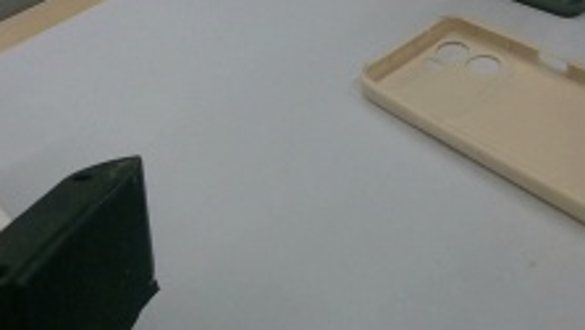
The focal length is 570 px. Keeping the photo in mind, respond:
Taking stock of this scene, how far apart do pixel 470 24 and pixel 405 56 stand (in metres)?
0.045

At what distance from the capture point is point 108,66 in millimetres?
361

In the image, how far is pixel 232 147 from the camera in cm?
28.5

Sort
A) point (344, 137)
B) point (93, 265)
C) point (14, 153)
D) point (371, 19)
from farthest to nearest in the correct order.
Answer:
point (371, 19), point (14, 153), point (344, 137), point (93, 265)

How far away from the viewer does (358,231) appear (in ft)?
0.767

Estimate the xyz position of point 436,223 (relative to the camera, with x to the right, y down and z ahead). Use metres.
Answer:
(0.059, 0.024, 0.230)

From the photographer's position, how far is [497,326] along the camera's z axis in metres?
0.193

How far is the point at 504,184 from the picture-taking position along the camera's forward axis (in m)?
0.239

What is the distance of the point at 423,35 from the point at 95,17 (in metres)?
0.238

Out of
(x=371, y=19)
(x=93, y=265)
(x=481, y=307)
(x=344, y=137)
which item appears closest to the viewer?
(x=93, y=265)

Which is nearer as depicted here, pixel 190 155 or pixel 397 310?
pixel 397 310

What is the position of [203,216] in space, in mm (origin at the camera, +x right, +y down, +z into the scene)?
(-38, 22, 254)

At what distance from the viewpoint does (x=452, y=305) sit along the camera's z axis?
202 mm

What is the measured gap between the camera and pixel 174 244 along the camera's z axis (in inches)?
9.62

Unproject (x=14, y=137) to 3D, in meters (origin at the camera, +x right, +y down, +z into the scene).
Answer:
(-0.149, -0.015, 0.319)

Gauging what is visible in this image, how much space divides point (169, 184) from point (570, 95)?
19.9 centimetres

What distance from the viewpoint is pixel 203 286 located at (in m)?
0.226

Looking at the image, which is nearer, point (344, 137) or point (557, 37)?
point (344, 137)

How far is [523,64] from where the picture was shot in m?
0.295

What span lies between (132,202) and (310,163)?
18.1 cm

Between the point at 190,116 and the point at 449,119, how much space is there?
0.445 ft

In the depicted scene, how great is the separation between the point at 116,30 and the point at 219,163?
0.558ft

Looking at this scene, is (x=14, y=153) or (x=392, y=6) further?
(x=392, y=6)
